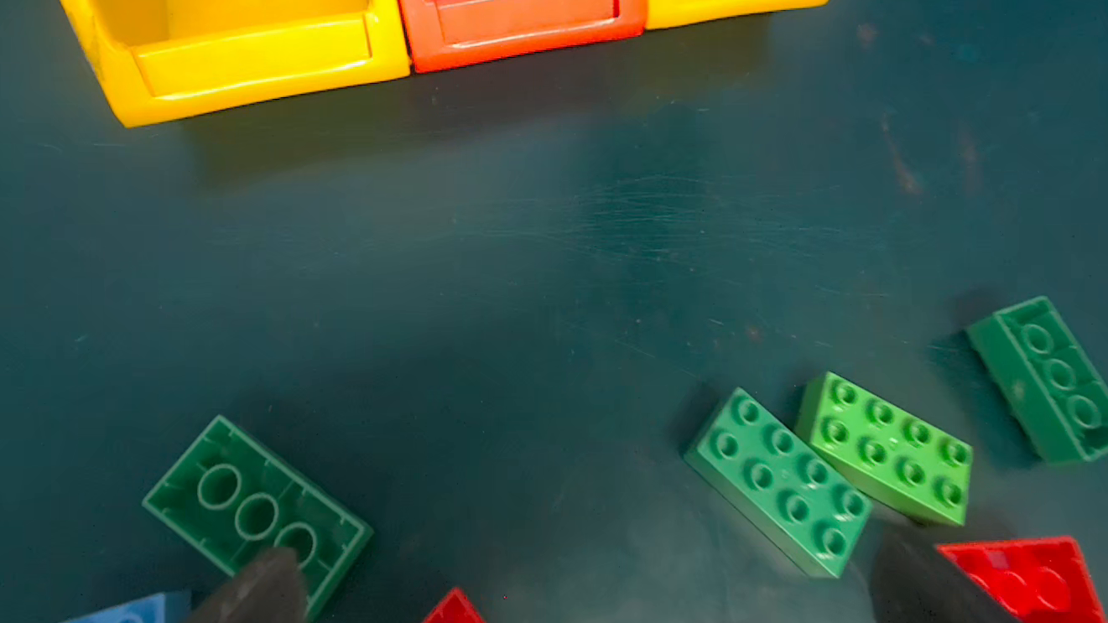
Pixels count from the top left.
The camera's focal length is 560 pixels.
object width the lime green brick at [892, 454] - 36mm
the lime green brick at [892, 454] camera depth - 226mm
